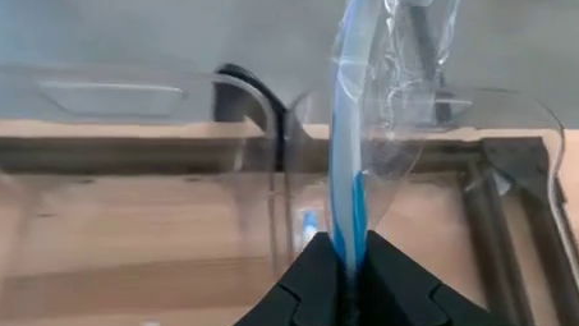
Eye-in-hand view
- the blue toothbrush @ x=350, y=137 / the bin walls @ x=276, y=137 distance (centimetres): 19.2
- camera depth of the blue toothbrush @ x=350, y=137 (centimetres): 10.3
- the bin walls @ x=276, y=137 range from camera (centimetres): 29.3
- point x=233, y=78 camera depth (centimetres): 25.7
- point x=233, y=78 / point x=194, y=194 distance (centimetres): 9.3
